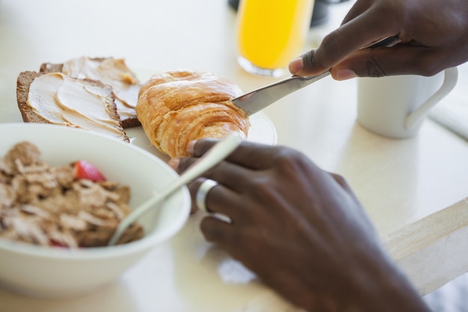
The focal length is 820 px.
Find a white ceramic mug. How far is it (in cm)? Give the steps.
Pixel: (401, 101)
Edge pixels: (357, 117), (456, 81)
Size in pixels = √((456 - 357)² + (117 - 81)²) = 105 px
Real size ≈ 11.6 cm
Depth = focal length · real size / size in pixels = 820 · 11.6 / 105 = 90.6 cm
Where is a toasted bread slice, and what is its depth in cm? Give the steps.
Pixel: (75, 105)
Edge pixels: (16, 93), (119, 119)
Size in pixels = √((119 - 16)² + (119 - 93)²) = 106 px
Real size ≈ 10.4 cm
Depth = focal length · real size / size in pixels = 820 · 10.4 / 106 = 80.5 cm
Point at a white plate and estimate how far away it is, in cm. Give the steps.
Pixel: (253, 135)
Edge pixels: (131, 141), (274, 129)
Size in pixels = √((274 - 131)² + (141 - 129)²) = 144 px
Real size ≈ 14.9 cm
Depth = focal length · real size / size in pixels = 820 · 14.9 / 144 = 84.8 cm
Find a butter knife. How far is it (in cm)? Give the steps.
Pixel: (289, 84)
Edge pixels: (240, 107), (397, 38)
Size in pixels = √((397 - 240)² + (107 - 38)²) = 171 px
Real size ≈ 17.2 cm
Depth = focal length · real size / size in pixels = 820 · 17.2 / 171 = 82.5 cm
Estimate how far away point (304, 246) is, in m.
0.631
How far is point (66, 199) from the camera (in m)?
0.628
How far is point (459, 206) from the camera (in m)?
0.830
